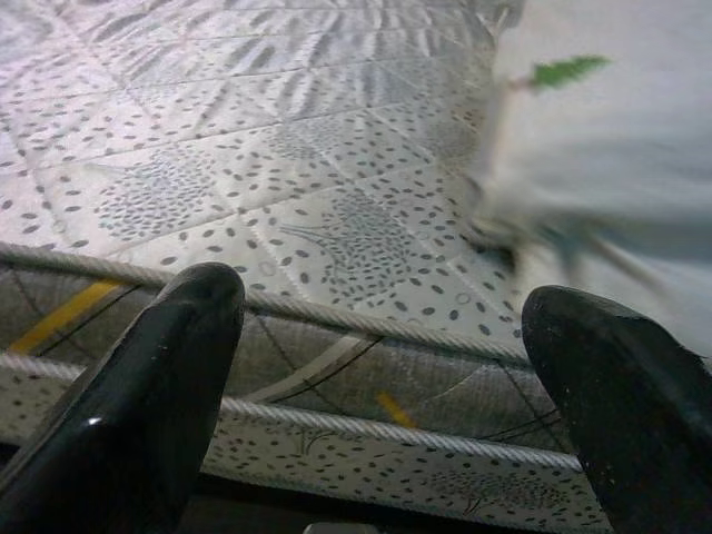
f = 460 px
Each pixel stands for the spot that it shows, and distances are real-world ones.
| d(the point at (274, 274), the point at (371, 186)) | 124 millimeters |
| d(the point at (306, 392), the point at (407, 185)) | 185 millimeters |
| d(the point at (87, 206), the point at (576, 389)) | 299 millimeters |
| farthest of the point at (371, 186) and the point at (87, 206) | The point at (371, 186) |
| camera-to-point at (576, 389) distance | 80 millimeters |
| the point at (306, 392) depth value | 267 millimeters |
